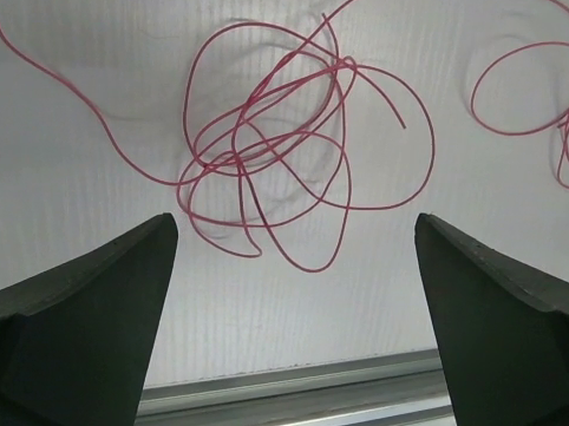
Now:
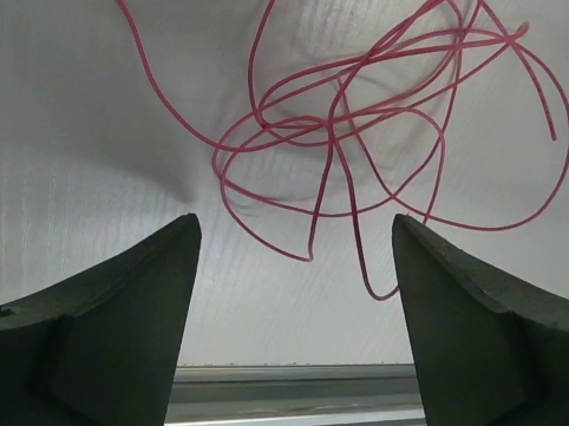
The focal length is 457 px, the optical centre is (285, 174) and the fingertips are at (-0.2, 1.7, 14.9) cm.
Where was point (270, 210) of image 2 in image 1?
[232, 230]
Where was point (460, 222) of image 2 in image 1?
[371, 206]
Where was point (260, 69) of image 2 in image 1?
[193, 127]
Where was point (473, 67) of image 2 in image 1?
[345, 93]
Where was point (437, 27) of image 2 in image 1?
[311, 71]
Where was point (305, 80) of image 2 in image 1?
[227, 128]
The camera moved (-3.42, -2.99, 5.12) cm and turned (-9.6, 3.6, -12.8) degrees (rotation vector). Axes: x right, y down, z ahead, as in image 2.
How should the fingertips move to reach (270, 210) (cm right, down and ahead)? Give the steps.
Match in image 1: (232, 230)
Lens distortion: small
Corrected for the turn = (232, 230) rotated by (9.6, -3.6, 12.8) degrees = (200, 138)
Shift in y = 138 - 210 = -72 px
Pixels from centre = 138 - 174 = -36 px
Depth = (focal length × move down - pixels from centre × move ahead) / shift = (457 × (-2.99) - (-36) × 5.12) / (-72) = (-1366.43 - (-184.32)) / (-72) = -1182.11 / (-72) = 16.4 cm
Right of the camera = (x - centre x) × depth / focal length = (270 - 285) × 16.4 / 457 = -0.5 cm
Down from the camera = (y - centre y) × depth / focal length = (210 - 174) × 16.4 / 457 = 1.3 cm
Offset = (right, down, depth) - fingertips = (-0.5, 1.3, 16.4) - (-0.2, 1.7, 14.9) = (-0.3, -0.4, 1.5) cm
Between the fingers? maybe
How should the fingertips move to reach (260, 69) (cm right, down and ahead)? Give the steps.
Match in image 1: (193, 127)
Lens distortion: small
Corrected for the turn = (193, 127) rotated by (9.6, -3.6, 12.8) degrees = (181, 23)
Shift in x = 181 - 260 = -79 px
Pixels from centre = 181 - 285 = -104 px
Depth = (focal length × move right - pixels from centre × move ahead) / shift = (457 × (-3.42) - (-104) × 5.12) / (-79) = (-1562.94 - (-532.48)) / (-79) = -1030.46 / (-79) = 13.0 cm
Right of the camera = (x - centre x) × depth / focal length = (260 - 285) × 13.0 / 457 = -0.7 cm
Down from the camera = (y - centre y) × depth / focal length = (69 - 174) × 13.0 / 457 = -3.0 cm
Offset = (right, down, depth) - fingertips = (-0.7, -3.0, 13.0) - (-0.2, 1.7, 14.9) = (-0.5, -4.7, -1.9) cm
Between the fingers? no
